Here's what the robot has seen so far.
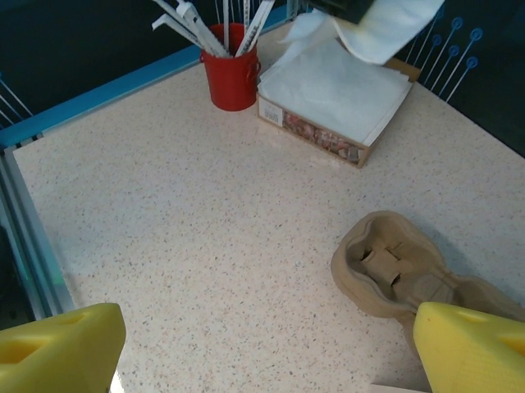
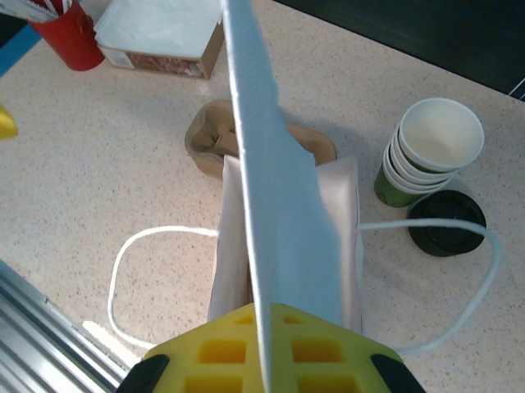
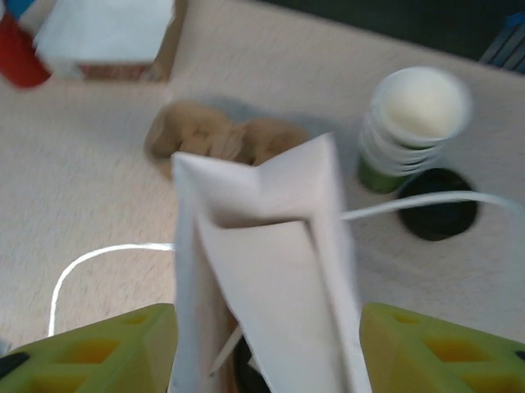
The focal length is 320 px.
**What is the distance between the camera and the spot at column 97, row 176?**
Depth: 51.6 cm.

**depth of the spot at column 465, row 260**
It's about 42.9 cm away.

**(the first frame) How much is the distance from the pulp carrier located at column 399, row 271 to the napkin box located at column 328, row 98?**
Approximately 32.3 cm.

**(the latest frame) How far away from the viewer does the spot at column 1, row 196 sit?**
It's roughly 51.7 cm from the lens.

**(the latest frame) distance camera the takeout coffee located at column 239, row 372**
29.7 cm from the camera.

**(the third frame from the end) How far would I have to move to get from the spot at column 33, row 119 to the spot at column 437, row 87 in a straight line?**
I get 77.5 cm.

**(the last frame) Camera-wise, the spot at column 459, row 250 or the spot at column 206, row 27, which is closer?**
The spot at column 459, row 250 sits closer.

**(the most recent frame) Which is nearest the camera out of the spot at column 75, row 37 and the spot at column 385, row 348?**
Should be the spot at column 385, row 348.

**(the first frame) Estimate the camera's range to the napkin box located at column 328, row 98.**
56.5 cm, roughly.

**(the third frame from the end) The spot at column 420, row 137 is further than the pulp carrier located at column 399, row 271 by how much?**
Looks like 16.8 cm.

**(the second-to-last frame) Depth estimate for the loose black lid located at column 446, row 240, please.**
It's roughly 44.3 cm from the lens.

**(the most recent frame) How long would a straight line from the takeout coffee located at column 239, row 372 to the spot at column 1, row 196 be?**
Close to 49.1 cm.

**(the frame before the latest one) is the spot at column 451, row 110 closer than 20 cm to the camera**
no

